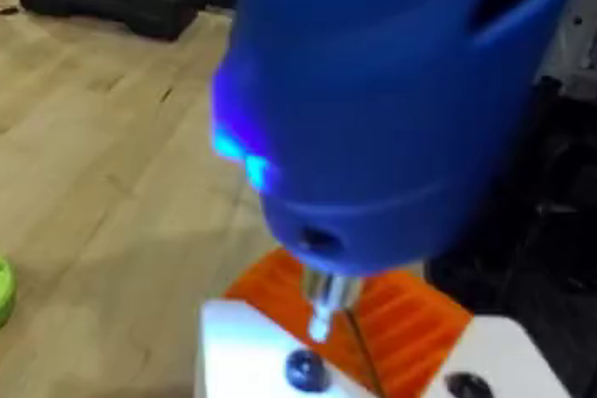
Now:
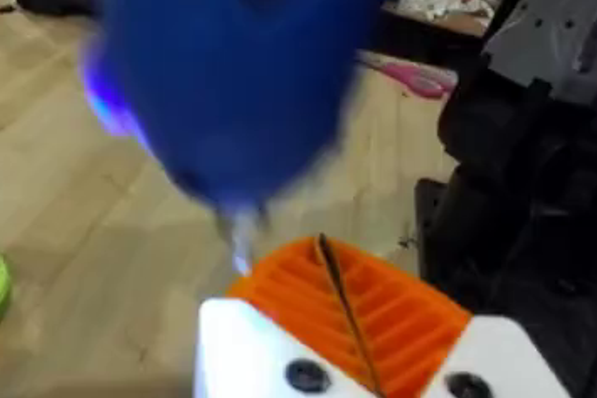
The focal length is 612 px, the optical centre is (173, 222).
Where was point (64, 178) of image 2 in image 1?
[68, 179]
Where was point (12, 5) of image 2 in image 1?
[15, 7]
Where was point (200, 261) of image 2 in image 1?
[202, 261]
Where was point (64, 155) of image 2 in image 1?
[68, 156]
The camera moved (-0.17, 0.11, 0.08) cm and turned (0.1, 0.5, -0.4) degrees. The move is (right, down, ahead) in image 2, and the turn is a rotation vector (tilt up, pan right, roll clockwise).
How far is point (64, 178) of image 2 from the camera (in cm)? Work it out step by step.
Match in image 1: (68, 179)
Lens distortion: small
With the camera's turn undone = (68, 179) rotated by (-0.1, -0.5, 0.4) degrees = (63, 179)
Shift in x = 63 − 64 = -1 px, too small to triangulate
Estimated depth ≈ 52.2 cm
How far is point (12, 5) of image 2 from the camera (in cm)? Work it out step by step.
Match in image 1: (15, 7)
Lens distortion: small
With the camera's turn undone = (15, 7) rotated by (-0.1, -0.5, 0.4) degrees = (11, 7)
Shift in y = 7 − 5 = 2 px, too small to triangulate
Estimated depth ≈ 87.9 cm
